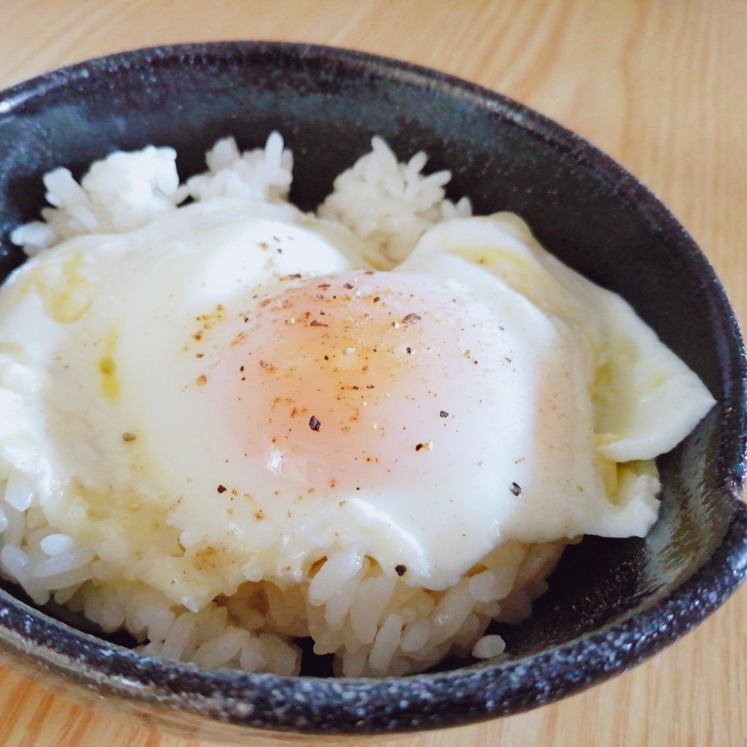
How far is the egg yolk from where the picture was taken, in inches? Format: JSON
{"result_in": 6}
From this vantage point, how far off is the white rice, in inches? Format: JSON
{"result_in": 6}
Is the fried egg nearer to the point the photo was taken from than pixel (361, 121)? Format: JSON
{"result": true}
